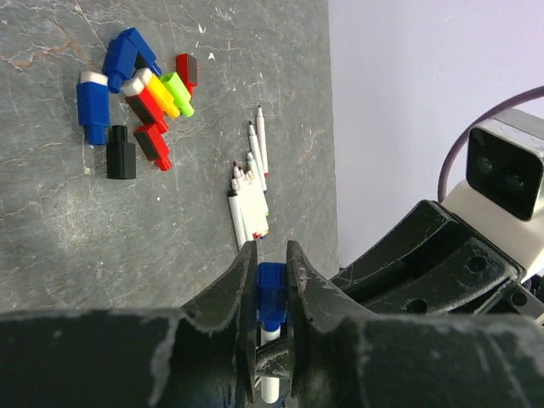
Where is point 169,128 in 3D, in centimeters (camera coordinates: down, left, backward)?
(-5.9, 8.4, -25.9)

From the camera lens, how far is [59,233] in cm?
17.7

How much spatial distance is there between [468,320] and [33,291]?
0.195 meters

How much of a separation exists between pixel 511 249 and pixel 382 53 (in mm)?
710

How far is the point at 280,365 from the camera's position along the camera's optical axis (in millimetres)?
151

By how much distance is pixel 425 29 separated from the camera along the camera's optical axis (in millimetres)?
717

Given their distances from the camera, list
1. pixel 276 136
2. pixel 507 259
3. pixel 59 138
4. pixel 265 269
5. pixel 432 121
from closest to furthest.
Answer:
pixel 265 269 → pixel 507 259 → pixel 59 138 → pixel 276 136 → pixel 432 121

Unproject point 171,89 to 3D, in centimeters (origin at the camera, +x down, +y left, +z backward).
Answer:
(-8.5, 7.9, -24.6)

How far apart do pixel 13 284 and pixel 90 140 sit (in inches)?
3.27

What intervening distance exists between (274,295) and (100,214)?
0.131 meters

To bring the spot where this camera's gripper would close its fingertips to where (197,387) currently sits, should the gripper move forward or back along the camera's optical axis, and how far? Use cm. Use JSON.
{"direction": "back", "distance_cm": 10.6}

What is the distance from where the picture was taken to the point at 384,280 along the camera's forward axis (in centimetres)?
16.9

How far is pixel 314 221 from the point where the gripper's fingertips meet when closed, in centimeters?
46.8

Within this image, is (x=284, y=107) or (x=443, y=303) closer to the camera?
(x=443, y=303)

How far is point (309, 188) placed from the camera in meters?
0.594

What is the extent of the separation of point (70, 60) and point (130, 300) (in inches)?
5.92

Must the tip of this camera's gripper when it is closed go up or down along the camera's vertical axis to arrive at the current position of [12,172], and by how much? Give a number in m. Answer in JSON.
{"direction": "up", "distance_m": 0.034}

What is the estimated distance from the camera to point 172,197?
0.261m

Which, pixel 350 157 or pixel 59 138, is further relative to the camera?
pixel 350 157

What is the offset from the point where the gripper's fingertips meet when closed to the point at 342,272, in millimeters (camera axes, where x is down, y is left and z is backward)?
(18, -37, -28)

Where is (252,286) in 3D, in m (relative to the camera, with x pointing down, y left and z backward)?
(0.024, 0.007, -0.096)

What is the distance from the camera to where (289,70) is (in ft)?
1.680

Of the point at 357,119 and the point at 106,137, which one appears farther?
the point at 357,119

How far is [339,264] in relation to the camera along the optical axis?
2.798 ft

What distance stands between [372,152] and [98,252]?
2.264 feet

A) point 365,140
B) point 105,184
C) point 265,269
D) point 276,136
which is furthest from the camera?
point 365,140

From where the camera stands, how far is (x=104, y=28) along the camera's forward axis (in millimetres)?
205
